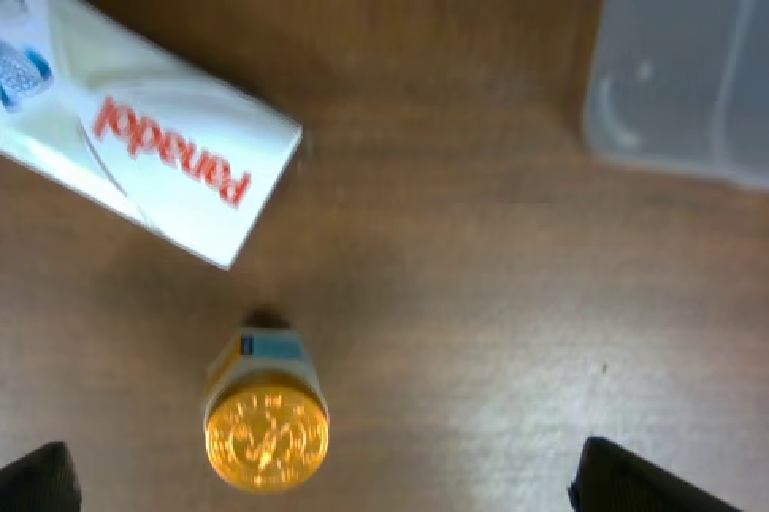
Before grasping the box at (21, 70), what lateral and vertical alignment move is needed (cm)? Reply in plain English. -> It needs 8.7 cm to the left and 6.4 cm up.
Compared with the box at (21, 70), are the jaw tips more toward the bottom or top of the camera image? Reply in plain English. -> The jaw tips are nearer the bottom of the camera image than the box at (21, 70).
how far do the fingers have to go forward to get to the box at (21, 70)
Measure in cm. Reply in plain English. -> About 8.5 cm along the axis.
